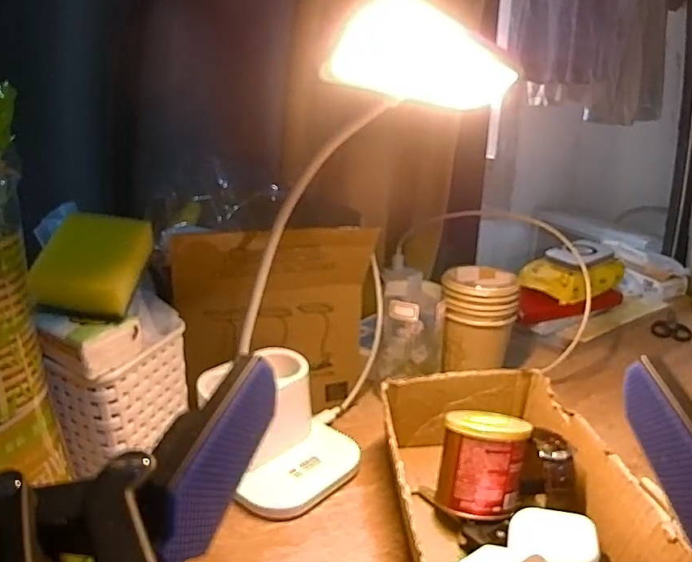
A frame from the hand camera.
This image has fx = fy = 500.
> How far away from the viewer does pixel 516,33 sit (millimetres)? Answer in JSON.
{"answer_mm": 1657}
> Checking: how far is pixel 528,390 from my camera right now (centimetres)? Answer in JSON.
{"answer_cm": 36.9}
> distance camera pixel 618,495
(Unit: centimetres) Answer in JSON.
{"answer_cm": 24.1}
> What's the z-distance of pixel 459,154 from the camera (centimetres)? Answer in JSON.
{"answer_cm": 58.2}
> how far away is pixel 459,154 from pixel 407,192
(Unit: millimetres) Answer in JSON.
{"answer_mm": 88}
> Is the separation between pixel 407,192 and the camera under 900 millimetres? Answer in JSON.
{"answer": true}
